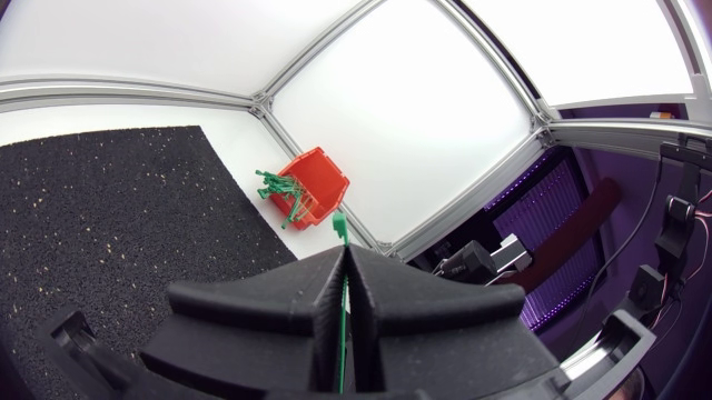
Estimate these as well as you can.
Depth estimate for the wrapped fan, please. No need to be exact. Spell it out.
Not visible
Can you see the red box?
Yes
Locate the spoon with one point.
Not visible
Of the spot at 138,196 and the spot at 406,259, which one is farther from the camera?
The spot at 406,259
